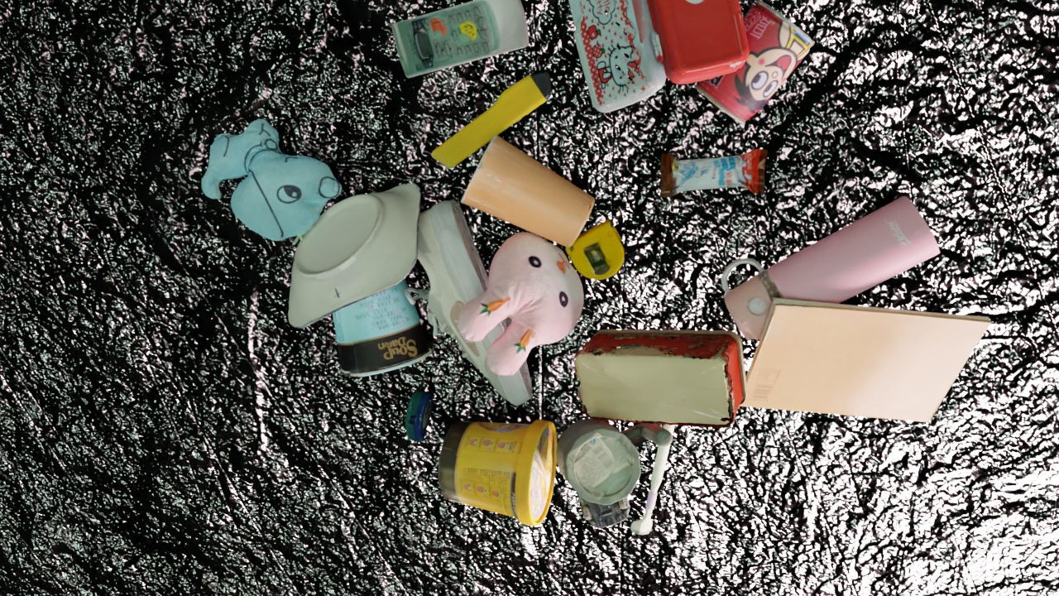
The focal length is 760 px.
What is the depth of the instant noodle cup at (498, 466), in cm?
88.1
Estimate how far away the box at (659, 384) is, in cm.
80.0
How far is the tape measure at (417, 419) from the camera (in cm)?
90.6
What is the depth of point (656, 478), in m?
0.89
